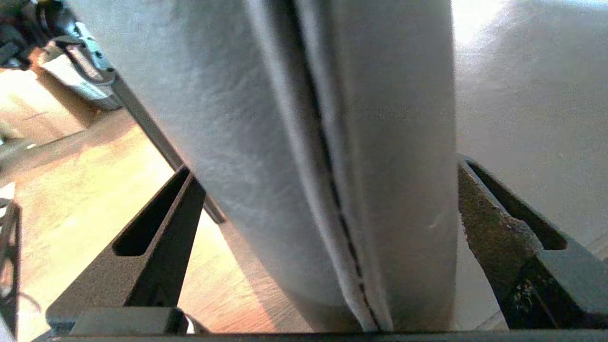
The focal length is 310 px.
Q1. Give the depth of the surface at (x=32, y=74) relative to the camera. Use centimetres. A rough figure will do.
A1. 137 cm

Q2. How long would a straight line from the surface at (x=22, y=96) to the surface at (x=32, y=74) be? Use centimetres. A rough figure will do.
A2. 12 cm

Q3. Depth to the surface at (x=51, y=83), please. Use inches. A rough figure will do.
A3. 56 in

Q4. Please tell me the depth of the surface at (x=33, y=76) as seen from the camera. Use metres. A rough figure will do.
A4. 1.37 m

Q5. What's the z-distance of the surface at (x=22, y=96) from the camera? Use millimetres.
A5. 1401 mm

